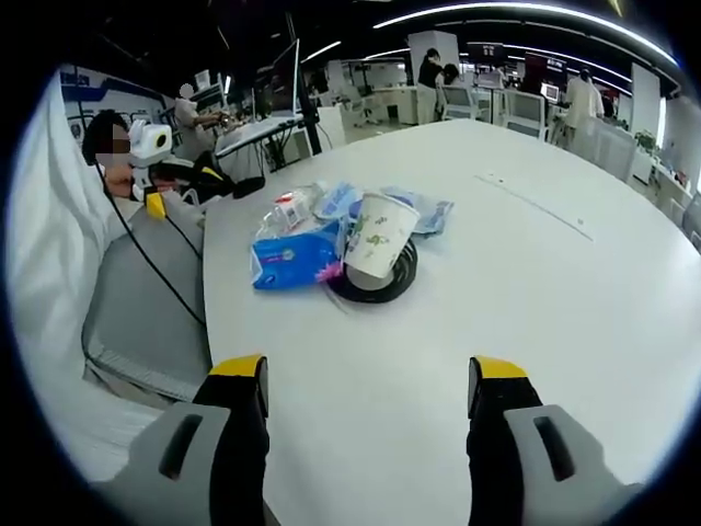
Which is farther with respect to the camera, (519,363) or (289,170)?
(289,170)

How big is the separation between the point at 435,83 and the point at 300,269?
3684mm

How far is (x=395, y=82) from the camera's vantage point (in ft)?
13.32

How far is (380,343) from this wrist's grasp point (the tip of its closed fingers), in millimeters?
95

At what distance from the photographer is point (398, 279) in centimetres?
25.6

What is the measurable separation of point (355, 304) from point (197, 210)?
91.8cm

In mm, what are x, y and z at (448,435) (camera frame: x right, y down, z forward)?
(70, 149, 139)

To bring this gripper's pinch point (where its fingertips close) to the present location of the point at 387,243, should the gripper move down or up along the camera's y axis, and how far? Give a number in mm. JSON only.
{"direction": "up", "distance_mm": 67}

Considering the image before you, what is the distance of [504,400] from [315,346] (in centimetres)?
19.5

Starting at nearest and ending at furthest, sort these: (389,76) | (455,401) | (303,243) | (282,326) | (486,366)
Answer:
(486,366)
(455,401)
(282,326)
(303,243)
(389,76)

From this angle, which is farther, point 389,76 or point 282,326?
point 389,76

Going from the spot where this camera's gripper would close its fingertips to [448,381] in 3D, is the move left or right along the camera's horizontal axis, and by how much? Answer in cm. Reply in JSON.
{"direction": "right", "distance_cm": 6.5}

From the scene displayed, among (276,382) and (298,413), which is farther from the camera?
(276,382)

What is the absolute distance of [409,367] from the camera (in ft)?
0.64

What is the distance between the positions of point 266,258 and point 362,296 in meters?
0.14

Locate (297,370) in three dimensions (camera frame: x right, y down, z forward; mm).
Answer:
(-66, 115, 204)

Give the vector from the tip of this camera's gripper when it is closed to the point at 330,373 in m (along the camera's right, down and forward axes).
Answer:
(-0.043, 0.057, 0.072)

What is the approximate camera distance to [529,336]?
0.609 ft

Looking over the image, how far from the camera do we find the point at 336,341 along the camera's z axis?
0.740ft

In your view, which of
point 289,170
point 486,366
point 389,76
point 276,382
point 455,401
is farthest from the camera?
point 389,76

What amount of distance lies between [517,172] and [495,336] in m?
0.45

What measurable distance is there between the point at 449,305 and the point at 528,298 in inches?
3.98

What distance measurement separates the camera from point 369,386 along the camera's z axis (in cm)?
18.6

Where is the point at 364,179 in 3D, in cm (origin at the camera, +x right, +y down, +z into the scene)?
(0.2, -16.8, 49.4)

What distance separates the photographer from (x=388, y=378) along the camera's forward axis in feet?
0.62

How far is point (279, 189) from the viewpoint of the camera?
1.761ft

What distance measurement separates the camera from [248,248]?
1.214ft
